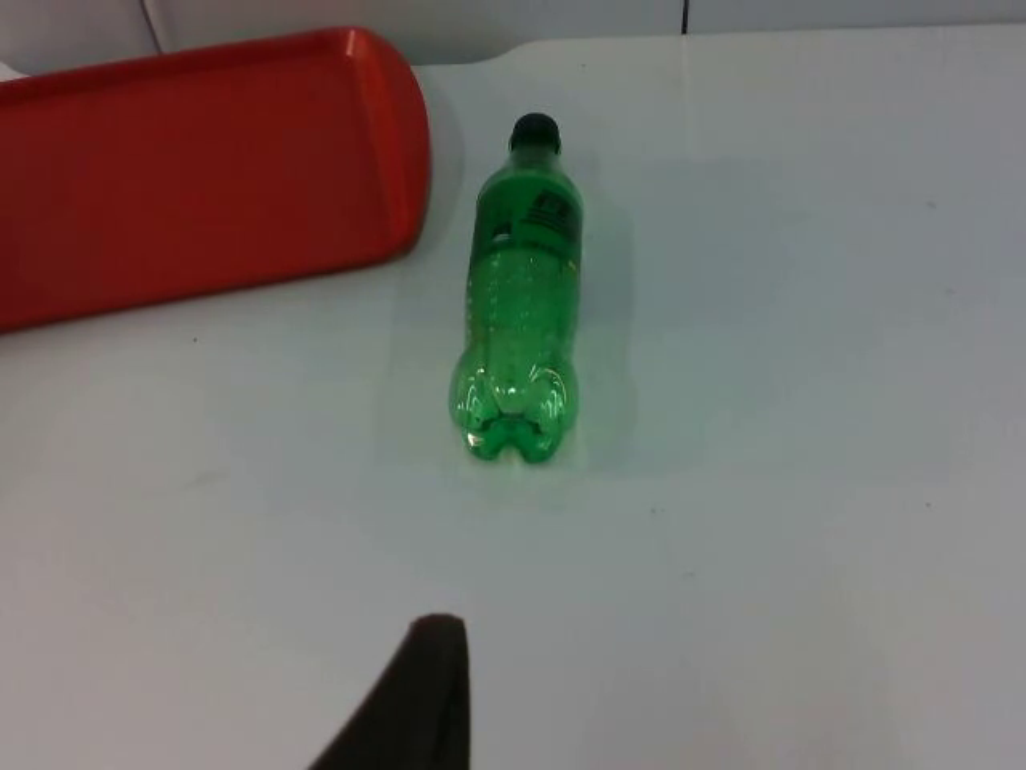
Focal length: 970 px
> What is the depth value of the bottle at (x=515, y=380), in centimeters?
45.4 cm.
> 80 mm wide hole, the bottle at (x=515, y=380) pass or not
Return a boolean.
True
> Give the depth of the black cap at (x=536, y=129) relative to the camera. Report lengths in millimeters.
595 mm.
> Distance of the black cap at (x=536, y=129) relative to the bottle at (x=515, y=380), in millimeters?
212 mm.
